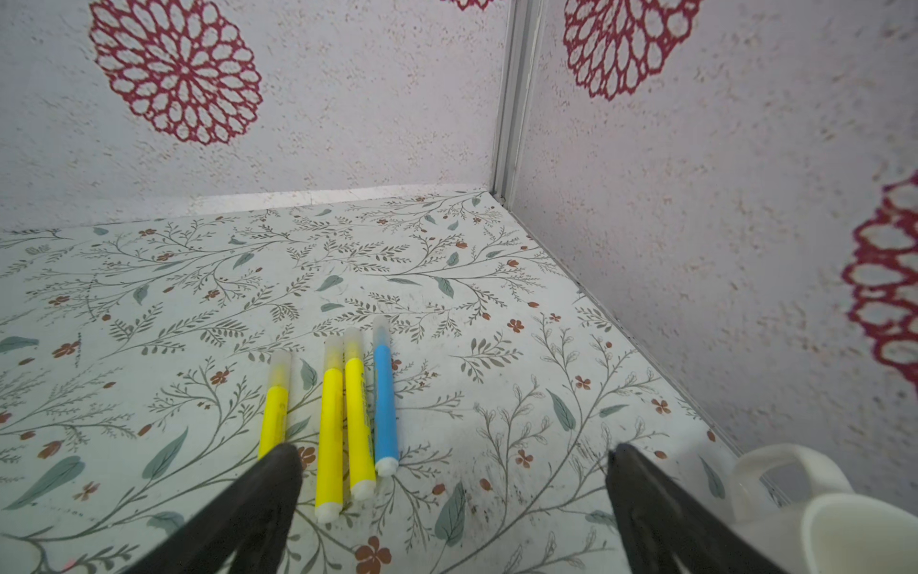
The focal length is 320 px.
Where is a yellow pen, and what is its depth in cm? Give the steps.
Location: (358, 425)
Edge pixels: (352, 327), (364, 499)
Size in pixels = sqrt((364 - 352)^2 + (499 - 327)^2) = 172 px
Physical size ≈ 13.4 cm
Depth = focal length * physical size / size in pixels = 320 * 13.4 / 172 = 24.9 cm
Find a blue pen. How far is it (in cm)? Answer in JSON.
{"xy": [387, 437], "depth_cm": 22.3}
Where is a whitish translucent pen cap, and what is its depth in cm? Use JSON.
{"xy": [333, 341], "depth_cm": 29.0}
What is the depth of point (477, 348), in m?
0.301
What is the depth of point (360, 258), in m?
0.404
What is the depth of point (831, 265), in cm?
22.3
